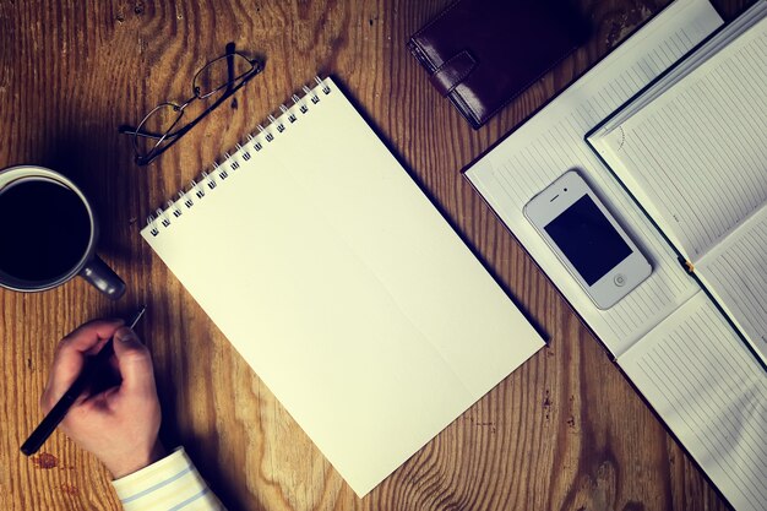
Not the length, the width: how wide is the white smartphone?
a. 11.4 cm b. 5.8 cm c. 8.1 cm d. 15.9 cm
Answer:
b
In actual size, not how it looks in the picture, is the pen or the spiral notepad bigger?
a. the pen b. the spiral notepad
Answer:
b
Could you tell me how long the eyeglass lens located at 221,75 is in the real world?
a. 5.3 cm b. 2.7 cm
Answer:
a
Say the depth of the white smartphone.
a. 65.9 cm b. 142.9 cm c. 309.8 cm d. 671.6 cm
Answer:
a
